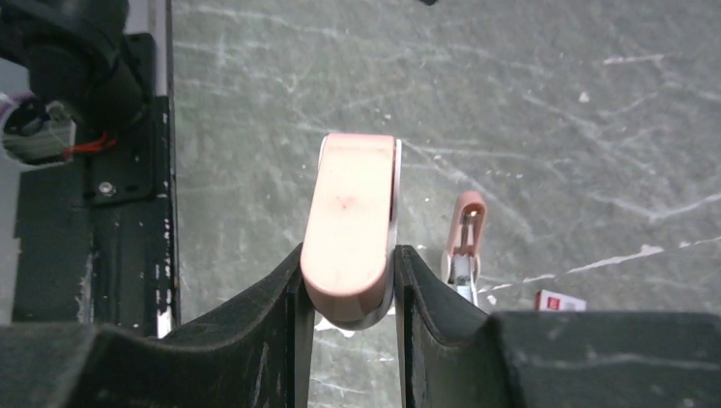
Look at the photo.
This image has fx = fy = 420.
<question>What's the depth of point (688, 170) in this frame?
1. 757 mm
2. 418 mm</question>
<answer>2</answer>
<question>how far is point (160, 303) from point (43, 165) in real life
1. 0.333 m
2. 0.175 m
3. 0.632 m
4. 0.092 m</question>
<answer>2</answer>
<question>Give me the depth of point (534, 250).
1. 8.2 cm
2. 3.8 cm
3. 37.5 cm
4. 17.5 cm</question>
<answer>3</answer>
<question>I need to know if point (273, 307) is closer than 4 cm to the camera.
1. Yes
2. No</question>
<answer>2</answer>
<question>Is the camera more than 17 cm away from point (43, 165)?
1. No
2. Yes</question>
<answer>2</answer>
